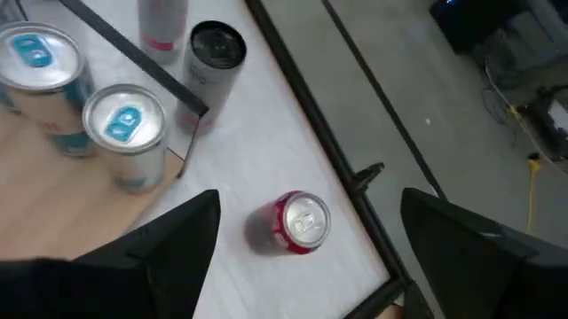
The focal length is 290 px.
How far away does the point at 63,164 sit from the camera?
0.28 meters

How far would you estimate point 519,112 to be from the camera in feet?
8.62

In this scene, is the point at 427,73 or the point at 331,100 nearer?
the point at 331,100

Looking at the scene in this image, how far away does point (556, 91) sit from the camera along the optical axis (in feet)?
8.92

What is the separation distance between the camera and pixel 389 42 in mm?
2229

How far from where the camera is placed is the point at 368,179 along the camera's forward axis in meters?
0.45

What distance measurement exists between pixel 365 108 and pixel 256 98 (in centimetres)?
153.6

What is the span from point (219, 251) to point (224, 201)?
0.206 ft

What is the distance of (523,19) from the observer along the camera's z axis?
255.3 centimetres

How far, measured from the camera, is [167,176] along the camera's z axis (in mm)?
315

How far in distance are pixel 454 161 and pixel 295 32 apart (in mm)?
1420

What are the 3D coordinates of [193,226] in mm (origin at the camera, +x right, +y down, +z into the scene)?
(-24, 18, 78)

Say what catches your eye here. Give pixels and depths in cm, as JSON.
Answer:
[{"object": "red can", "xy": [297, 221], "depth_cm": 27.8}]

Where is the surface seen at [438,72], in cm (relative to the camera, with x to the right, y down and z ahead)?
(128.6, -72.8, 235.5)

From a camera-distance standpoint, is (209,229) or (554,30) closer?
(209,229)

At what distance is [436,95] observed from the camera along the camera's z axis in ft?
7.29

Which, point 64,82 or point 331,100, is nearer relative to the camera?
point 64,82

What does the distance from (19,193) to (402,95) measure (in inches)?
85.31
